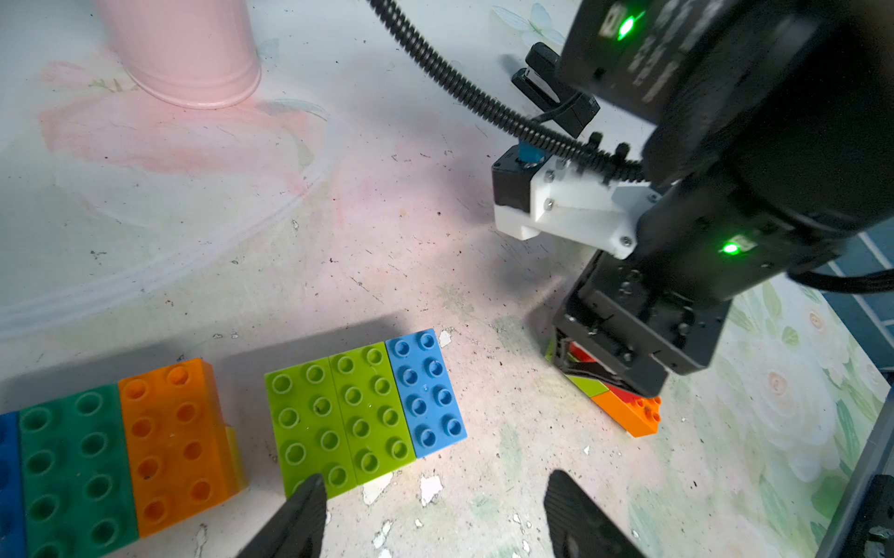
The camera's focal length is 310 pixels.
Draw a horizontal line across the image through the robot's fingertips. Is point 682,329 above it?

Yes.

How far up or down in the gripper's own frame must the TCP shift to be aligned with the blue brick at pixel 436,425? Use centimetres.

The up/down move of the end effector in its own frame that lines it up with the blue brick at pixel 436,425 is 5 centimetres down.

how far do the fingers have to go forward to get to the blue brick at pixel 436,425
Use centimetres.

6 centimetres.

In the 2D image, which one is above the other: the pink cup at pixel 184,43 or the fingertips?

In the 2D image, the pink cup at pixel 184,43 is above the fingertips.

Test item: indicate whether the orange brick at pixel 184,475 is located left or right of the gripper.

Left.

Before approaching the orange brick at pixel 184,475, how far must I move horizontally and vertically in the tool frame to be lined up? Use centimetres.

Go 11 centimetres left and 4 centimetres down.

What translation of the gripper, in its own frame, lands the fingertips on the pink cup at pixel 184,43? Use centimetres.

In the end effector's own frame, reaching the pink cup at pixel 184,43 takes a move of 16 centimetres left, 13 centimetres up and 19 centimetres forward.

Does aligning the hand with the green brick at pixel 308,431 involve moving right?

No.

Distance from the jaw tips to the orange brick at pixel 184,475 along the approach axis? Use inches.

1 inch.

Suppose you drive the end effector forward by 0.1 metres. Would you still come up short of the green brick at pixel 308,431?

No.

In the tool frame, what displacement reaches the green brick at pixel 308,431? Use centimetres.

The gripper should go 6 centimetres left, 4 centimetres down and 5 centimetres forward.

